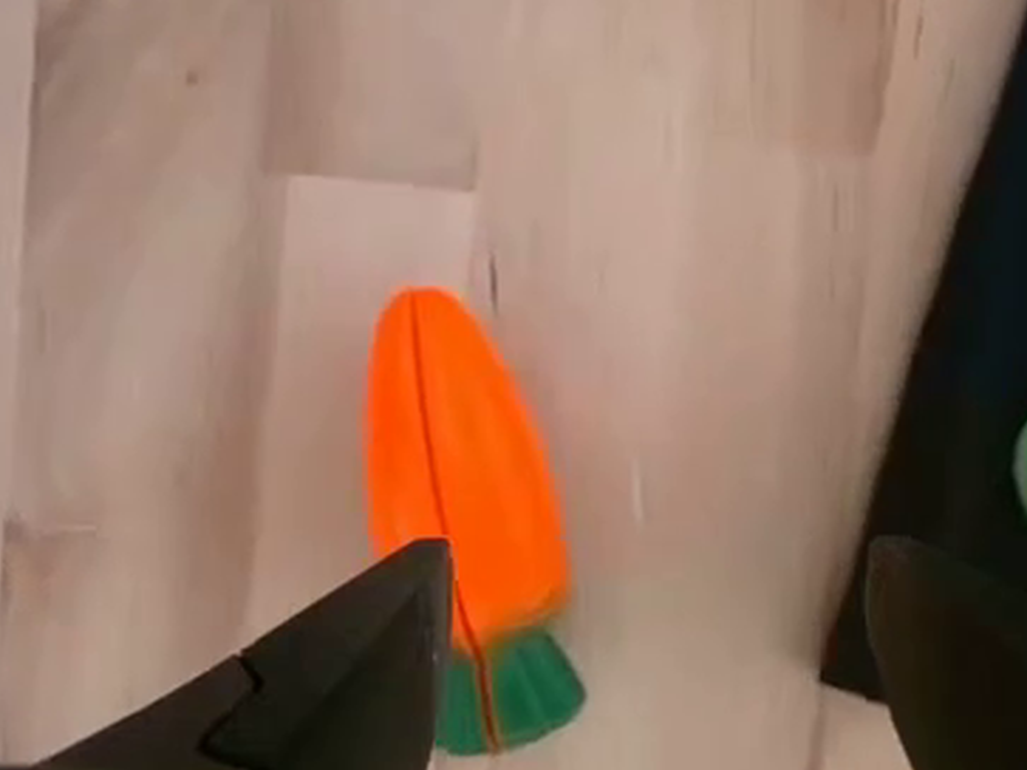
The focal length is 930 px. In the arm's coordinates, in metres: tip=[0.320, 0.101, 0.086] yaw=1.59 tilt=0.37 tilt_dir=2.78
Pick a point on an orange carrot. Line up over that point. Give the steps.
Orange carrot: at (459, 502)
Spot straight below the gripper: (573, 493)
Gap right in the image ≈ -0.025 m
Gap up in the image ≈ 0.001 m
Image right, in the arm's axes = (cos(yaw), sin(yaw)) = (cos(1.59), sin(1.59)) = (-0.019, 1.000)
Image up, in the arm's axes = (-sin(yaw), cos(yaw)) = (-1.000, -0.019)
Move = gap right · image right + gap up · image up = -0.025 · (-0.019, 1.000) + 0.001 · (-1.000, -0.019) = (-0.001, -0.025) m
Target = tip + move = (0.320, 0.101) + (-0.001, -0.025) = (0.319, 0.076) m
Length of the move = √((-0.001)² + (-0.025)²) = 0.025 m
Lined up before moving (within 0.02 m)? 0.025 ≥ 0.02, so no
